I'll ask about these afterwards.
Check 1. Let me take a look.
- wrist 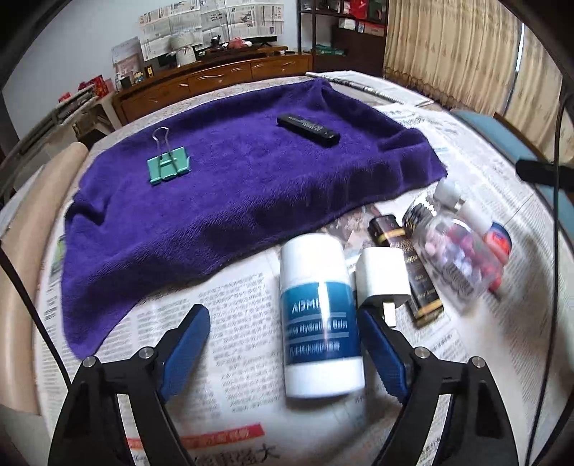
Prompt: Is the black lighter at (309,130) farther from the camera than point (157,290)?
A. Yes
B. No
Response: A

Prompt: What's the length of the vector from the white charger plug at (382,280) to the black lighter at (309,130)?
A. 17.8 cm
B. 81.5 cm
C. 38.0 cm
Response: A

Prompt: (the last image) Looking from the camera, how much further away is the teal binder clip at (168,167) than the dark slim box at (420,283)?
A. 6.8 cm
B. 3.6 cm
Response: A

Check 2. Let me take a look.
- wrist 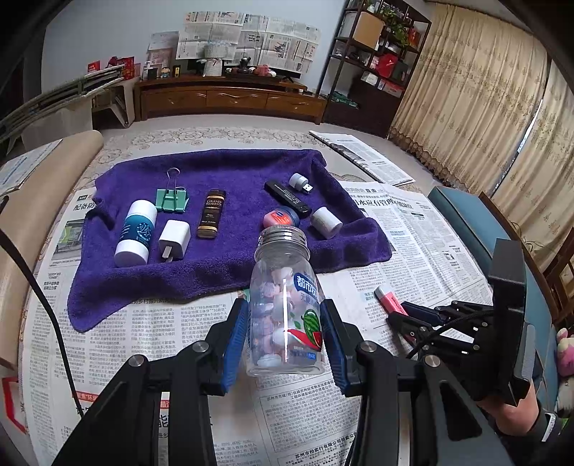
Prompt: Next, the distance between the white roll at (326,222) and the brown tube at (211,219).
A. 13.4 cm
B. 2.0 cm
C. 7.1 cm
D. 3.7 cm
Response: A

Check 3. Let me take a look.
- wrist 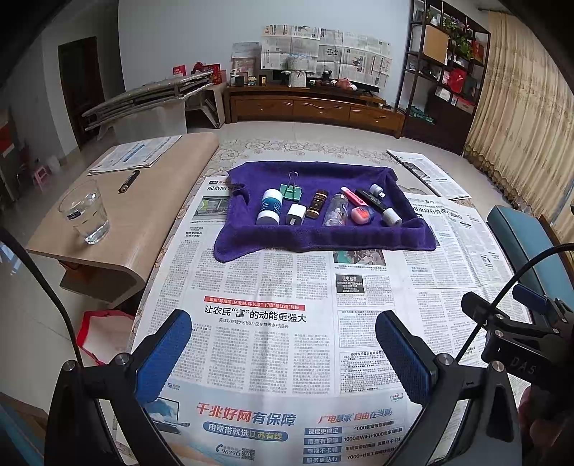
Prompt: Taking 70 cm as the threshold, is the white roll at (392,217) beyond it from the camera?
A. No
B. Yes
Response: A

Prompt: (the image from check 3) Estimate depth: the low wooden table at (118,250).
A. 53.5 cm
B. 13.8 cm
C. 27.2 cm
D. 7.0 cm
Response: C

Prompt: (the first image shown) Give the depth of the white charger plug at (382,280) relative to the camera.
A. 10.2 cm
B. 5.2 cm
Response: A

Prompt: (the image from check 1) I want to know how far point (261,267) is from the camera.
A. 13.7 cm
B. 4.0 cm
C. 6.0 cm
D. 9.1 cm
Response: A

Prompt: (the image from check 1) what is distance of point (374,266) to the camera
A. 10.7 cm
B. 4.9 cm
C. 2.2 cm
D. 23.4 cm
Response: A

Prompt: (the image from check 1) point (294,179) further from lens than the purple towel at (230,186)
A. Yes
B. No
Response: B

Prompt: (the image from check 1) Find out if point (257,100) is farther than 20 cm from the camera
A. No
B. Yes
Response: B

